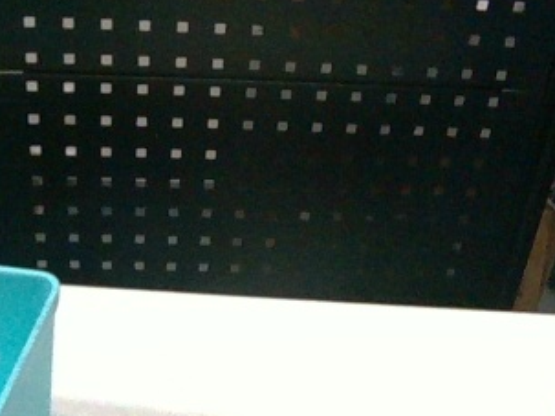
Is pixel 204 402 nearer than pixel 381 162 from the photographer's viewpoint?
Yes

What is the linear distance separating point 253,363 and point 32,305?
0.161m

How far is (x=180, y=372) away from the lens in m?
0.474

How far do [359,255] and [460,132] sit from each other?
18.0cm

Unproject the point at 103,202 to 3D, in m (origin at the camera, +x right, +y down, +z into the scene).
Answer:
(-0.192, -0.006, 0.795)

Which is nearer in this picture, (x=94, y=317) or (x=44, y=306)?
(x=44, y=306)

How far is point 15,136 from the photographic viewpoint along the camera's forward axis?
0.742 metres

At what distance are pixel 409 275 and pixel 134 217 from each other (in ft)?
1.082

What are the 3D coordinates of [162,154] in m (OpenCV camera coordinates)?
(-0.124, -0.057, 0.775)

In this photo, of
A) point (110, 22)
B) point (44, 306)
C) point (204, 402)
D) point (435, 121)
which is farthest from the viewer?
point (435, 121)

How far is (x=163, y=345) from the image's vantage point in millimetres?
493

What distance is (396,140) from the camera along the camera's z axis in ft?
2.629

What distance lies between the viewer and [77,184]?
30.67 inches

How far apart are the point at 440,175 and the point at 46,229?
44.1 centimetres

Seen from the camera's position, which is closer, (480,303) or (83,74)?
(83,74)

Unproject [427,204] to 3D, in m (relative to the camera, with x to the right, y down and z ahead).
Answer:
(0.166, -0.005, 0.845)

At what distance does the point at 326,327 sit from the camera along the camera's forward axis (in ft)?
1.735

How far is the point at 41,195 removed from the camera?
781mm

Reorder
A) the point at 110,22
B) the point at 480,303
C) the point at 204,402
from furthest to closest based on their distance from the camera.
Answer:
the point at 480,303 → the point at 110,22 → the point at 204,402

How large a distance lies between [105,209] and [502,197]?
443 mm

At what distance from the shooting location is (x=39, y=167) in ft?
2.507

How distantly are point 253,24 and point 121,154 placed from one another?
19.6 cm

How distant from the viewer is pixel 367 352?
51.0 cm
